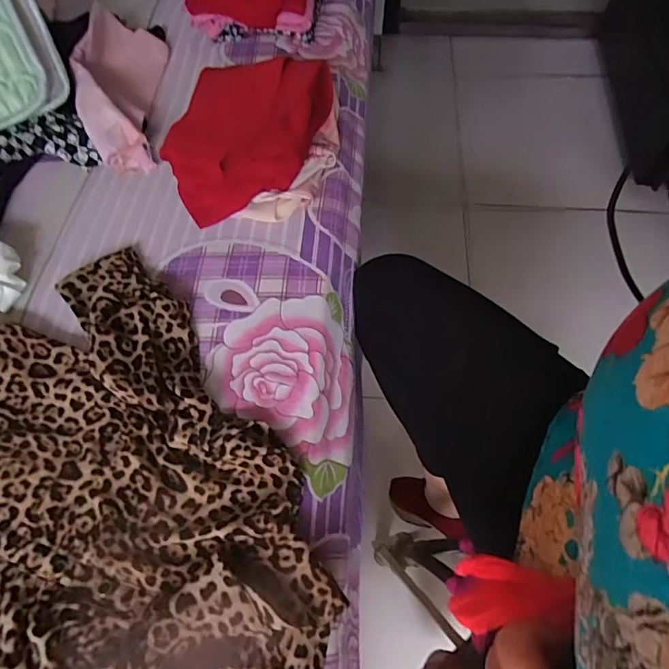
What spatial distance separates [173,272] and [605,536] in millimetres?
509

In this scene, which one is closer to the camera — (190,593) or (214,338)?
(190,593)

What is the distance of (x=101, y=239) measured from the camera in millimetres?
606

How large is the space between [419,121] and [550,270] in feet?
2.260

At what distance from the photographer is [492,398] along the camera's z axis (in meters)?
0.538

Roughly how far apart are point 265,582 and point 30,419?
0.295m

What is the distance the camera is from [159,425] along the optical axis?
467 mm

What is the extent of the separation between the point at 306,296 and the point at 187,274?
5.84 inches

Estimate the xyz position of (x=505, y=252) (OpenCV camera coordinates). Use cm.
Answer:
(55.5, -26.7, 150.4)

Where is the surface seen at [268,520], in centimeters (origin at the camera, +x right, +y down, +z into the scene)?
(-5.7, 16.1, 40.1)

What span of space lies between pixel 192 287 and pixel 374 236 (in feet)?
3.098

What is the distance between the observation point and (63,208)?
0.605 metres

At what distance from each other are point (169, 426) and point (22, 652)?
0.678ft

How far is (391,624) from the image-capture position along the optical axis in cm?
86.8

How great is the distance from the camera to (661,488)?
0.162 metres

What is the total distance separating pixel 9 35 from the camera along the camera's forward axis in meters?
0.563

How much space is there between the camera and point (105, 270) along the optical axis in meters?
0.546

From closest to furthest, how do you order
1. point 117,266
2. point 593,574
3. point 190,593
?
point 593,574 < point 190,593 < point 117,266

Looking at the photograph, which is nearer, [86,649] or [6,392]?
[86,649]

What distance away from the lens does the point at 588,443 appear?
208mm

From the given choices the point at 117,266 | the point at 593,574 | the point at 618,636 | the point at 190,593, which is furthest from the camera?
the point at 117,266

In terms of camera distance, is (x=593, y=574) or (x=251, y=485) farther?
(x=251, y=485)

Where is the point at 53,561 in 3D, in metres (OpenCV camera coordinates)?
(-0.250, 0.202, 0.412)
